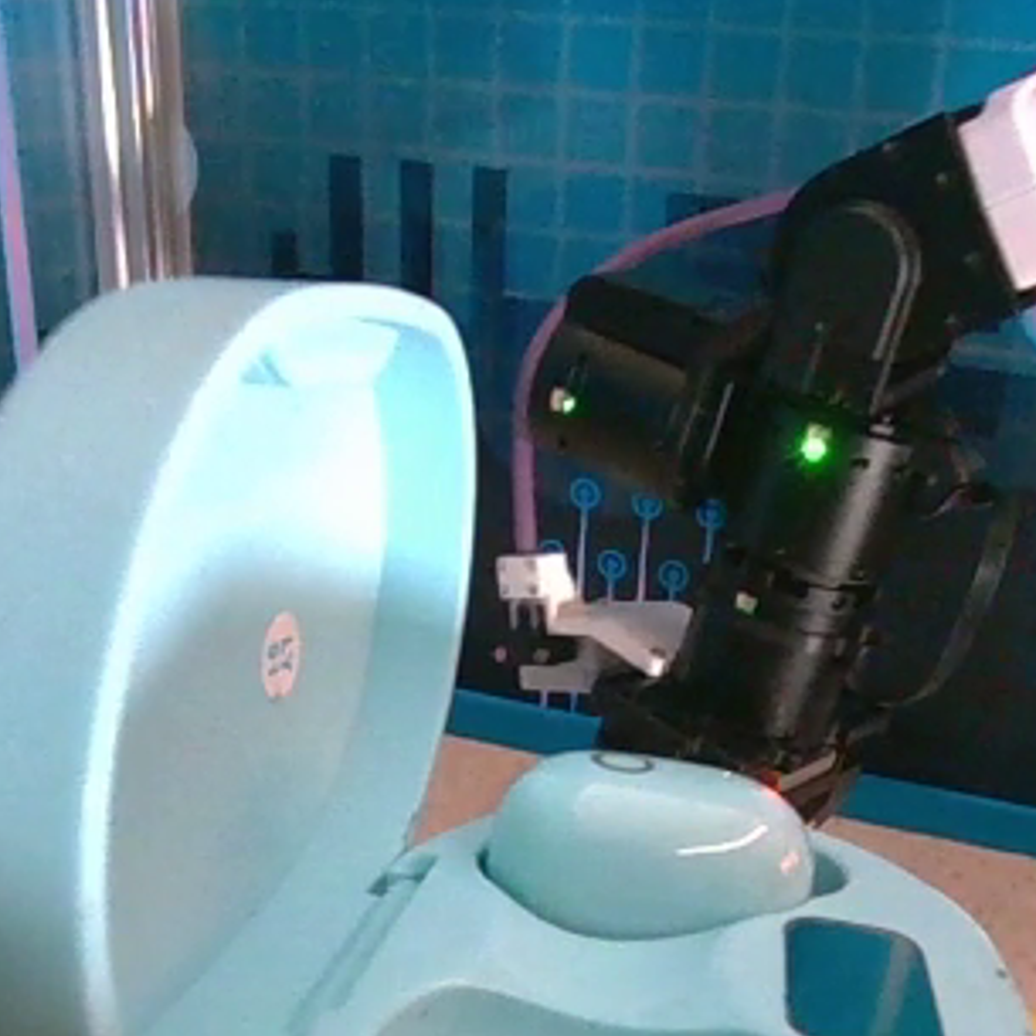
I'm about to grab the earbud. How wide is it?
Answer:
My estimate is 0.5 in.
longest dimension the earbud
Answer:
Maybe 0.9 in.
